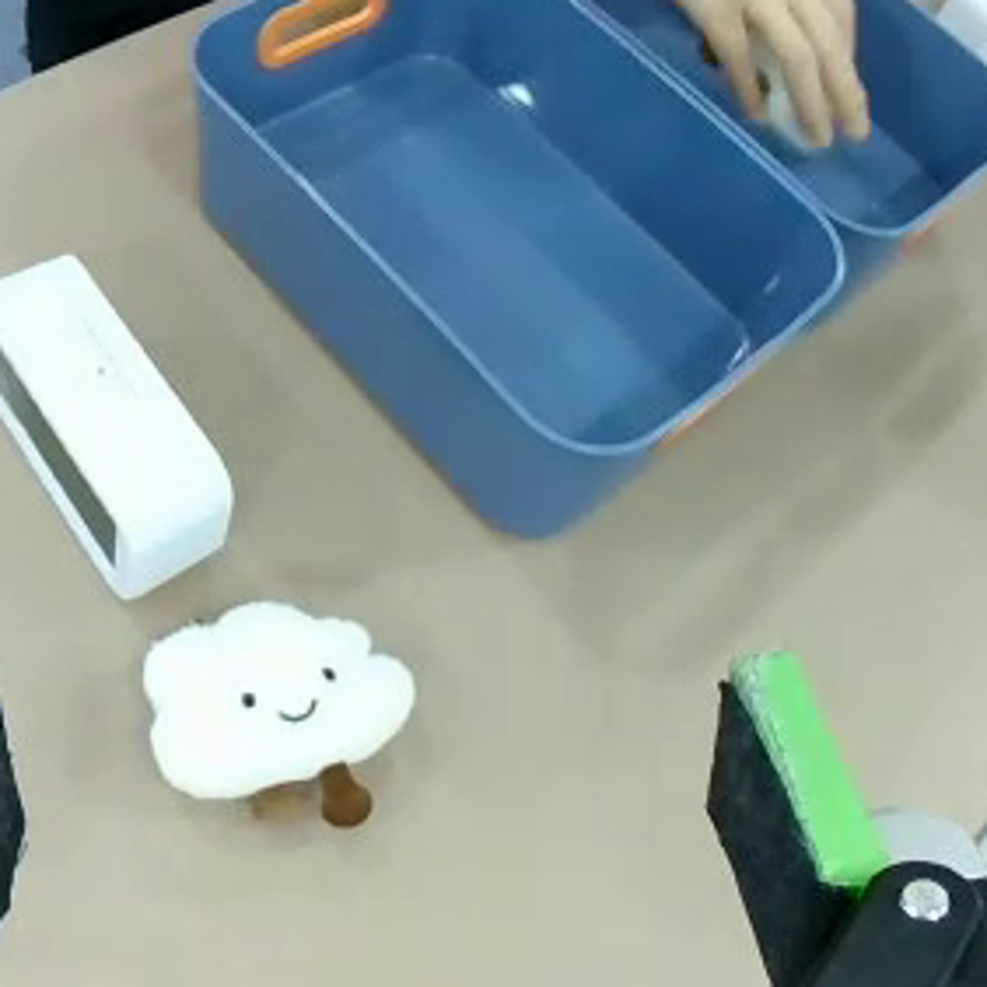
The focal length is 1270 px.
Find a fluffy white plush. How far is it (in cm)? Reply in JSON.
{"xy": [271, 694], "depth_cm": 45.0}
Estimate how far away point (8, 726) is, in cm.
47.1
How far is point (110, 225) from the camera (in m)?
0.61
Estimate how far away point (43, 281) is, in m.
0.51
